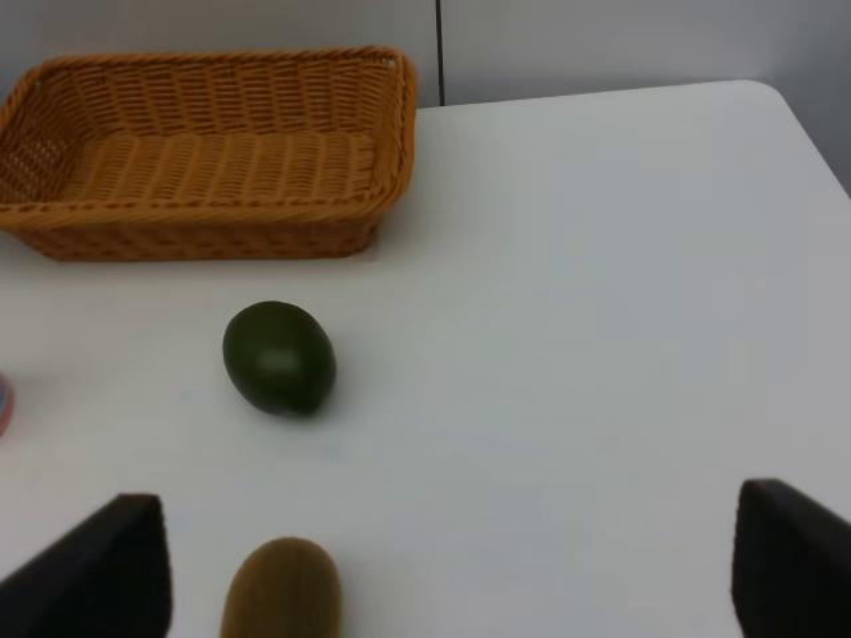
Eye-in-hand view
breadth of the green fruit at (279, 352) (mm):
60
